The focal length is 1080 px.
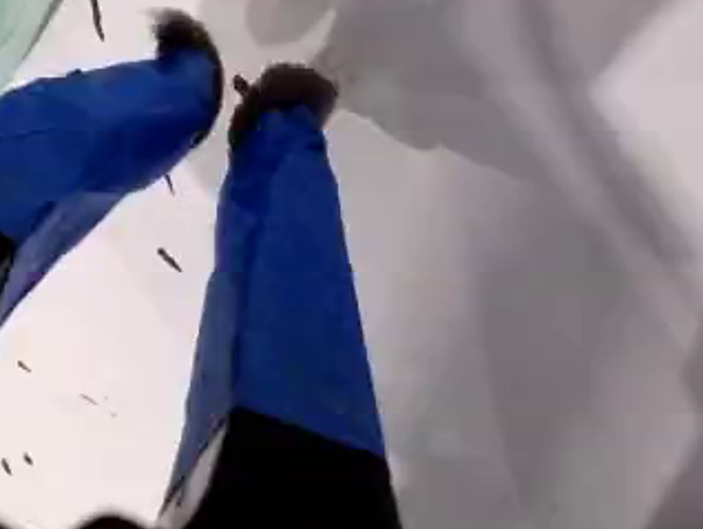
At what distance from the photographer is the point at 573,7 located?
15.4cm

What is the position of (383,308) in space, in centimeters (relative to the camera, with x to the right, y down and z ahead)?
(0.5, 0.8, 18.8)

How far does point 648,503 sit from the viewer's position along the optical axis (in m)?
0.171

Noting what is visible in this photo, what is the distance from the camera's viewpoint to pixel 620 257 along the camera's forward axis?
162 millimetres

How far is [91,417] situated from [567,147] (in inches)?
5.08

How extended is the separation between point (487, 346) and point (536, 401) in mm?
11

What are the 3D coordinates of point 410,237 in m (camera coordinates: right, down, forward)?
(0.010, -0.004, 0.181)

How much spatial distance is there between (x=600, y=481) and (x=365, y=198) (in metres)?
0.057

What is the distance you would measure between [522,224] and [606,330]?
20 millimetres

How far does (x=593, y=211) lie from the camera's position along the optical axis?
0.162m

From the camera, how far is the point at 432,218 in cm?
17.8

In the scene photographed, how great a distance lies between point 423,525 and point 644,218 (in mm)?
72

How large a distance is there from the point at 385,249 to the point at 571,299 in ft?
0.106

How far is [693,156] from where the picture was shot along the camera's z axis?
151 mm

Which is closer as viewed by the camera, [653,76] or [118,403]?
[653,76]

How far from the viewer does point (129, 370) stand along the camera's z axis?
227mm

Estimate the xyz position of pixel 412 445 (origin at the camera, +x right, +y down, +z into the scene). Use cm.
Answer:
(1.0, 3.2, 19.4)

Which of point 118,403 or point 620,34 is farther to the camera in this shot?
point 118,403

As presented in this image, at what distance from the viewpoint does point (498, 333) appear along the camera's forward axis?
0.581ft

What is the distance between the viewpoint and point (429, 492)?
194mm
